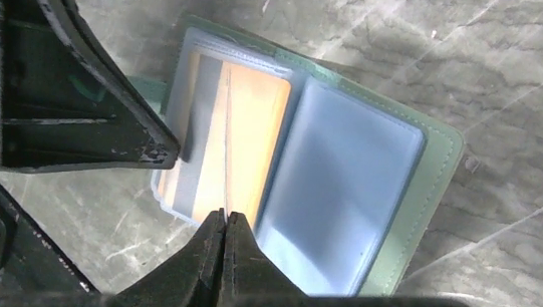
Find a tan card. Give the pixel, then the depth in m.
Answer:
[255,132], 0.204 m

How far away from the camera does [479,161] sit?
177 millimetres

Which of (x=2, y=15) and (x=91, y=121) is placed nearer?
(x=2, y=15)

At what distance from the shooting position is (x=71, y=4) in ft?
0.598

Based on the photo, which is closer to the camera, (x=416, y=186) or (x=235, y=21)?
(x=416, y=186)

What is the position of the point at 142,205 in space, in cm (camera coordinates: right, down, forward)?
(-8.5, 3.4, 27.9)

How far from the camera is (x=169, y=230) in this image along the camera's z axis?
270 mm

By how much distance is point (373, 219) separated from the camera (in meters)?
0.172

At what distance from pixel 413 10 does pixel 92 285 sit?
11.27 inches

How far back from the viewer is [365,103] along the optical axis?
0.560 feet

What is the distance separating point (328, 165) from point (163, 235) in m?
0.137

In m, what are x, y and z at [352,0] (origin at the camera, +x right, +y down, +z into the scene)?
(0.035, -0.066, 0.192)

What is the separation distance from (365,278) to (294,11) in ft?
0.405

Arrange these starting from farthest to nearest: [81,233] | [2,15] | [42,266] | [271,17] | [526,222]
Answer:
1. [42,266]
2. [81,233]
3. [271,17]
4. [526,222]
5. [2,15]

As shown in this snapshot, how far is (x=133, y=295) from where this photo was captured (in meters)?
0.076

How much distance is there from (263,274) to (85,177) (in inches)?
9.93

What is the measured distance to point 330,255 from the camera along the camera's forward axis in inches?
7.37

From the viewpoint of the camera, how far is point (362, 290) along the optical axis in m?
0.182
